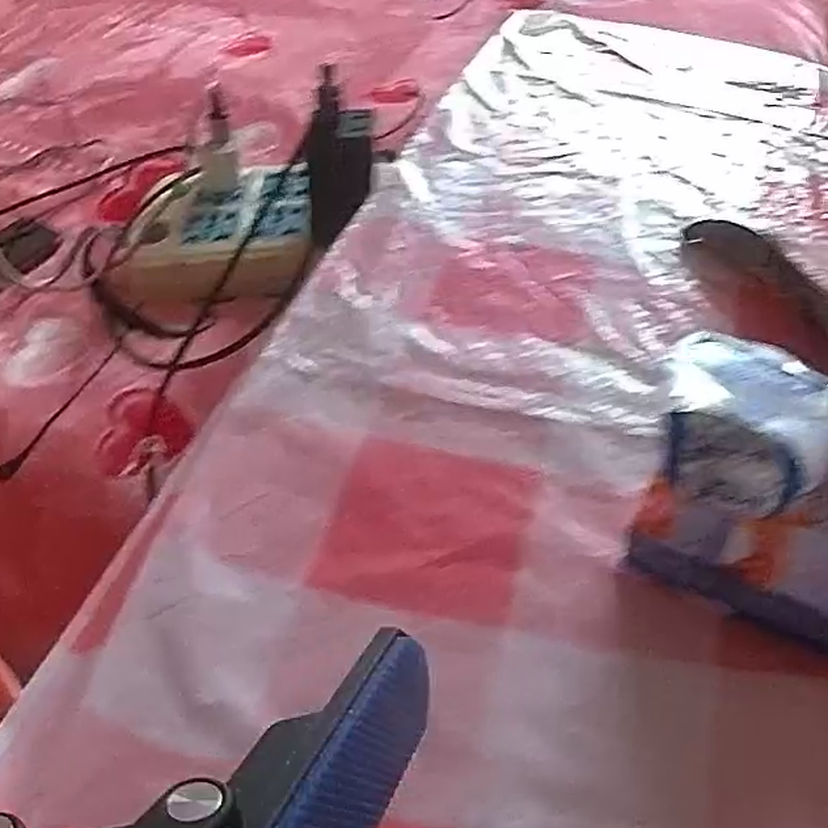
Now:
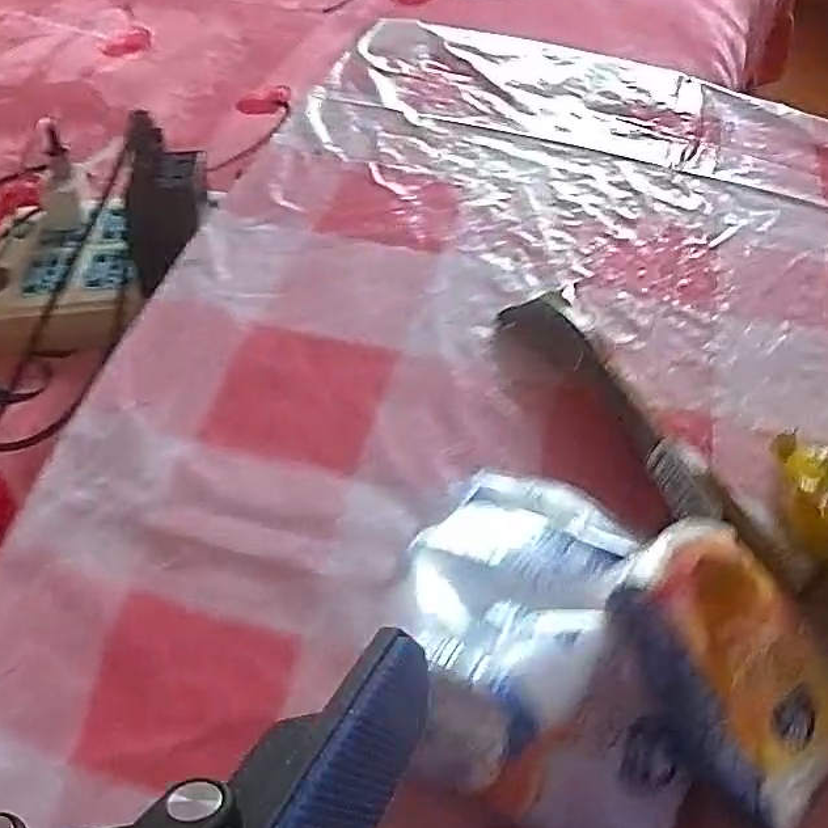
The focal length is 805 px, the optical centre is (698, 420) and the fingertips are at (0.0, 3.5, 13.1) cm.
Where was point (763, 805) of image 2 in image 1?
out of view
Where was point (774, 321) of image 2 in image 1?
out of view
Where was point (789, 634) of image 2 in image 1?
out of view
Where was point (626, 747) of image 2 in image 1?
out of view
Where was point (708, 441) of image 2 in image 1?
out of view
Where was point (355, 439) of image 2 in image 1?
[569, 321]
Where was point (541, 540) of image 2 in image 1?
[768, 370]
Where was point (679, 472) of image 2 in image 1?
out of view
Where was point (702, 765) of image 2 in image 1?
out of view
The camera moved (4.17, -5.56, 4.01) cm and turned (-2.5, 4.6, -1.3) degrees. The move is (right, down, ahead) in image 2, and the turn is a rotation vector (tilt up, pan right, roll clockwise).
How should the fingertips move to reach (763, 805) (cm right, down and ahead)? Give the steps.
Match in image 1: out of view, so can't triangulate
Depth by eye ≈ 17.2 cm
Right of the camera ≈ 1.5 cm
Down from the camera ≈ 9.0 cm
Offset = (right, down, depth) - fingertips = (1.5, 9.0, 17.2) - (0.0, 3.5, 13.1) = (1.5, 5.5, 4.1) cm
Is that point where the fingertips would close? no
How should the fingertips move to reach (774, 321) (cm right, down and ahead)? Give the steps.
Match in image 1: out of view, so can't triangulate
Depth by eye ≈ 33.3 cm
Right of the camera = (x - centre x) × depth / focal length = (774 - 698) × 33.3 / 805 = 3.1 cm
Down from the camera = (y - centre y) × depth / focal length = (321 - 420) × 33.3 / 805 = -4.1 cm
Offset = (right, down, depth) - fingertips = (3.1, -4.1, 33.3) - (0.0, 3.5, 13.1) = (3.1, -7.6, 20.2) cm
Is that point where the fingertips would close? no
